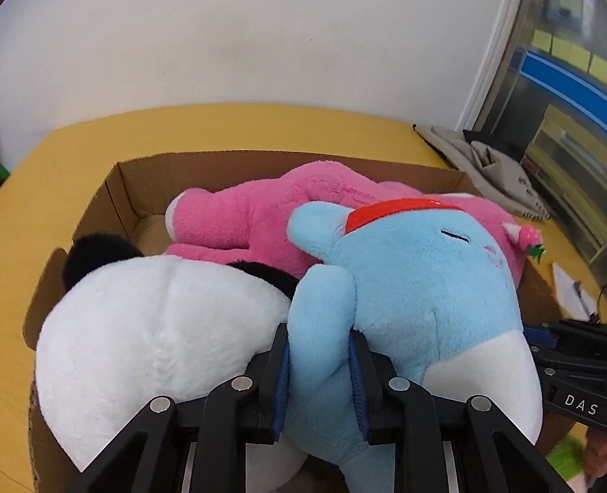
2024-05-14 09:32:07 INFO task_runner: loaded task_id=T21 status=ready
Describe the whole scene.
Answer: A cardboard box holding several plush toys, including a black-and-white one, a pink one and a light blue one, sits on a yellow table. Black gripper fingers reach in from the bottom of the view around part of the blue toy. Behind the table are a pale wall and, to the right, a grey cloth and a glassy area with shelves or boxes.
Depth to the blue plush seen at (415,291), please. Give it in cm. Digits only.
Answer: 10.2
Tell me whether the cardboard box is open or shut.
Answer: It's open.
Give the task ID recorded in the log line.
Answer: T21
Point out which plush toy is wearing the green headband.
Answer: The blue one, but its headband is red.
Does the spot at (137,147) sit beyond the 60 cm mark from the camera? (yes/no)
Answer: No
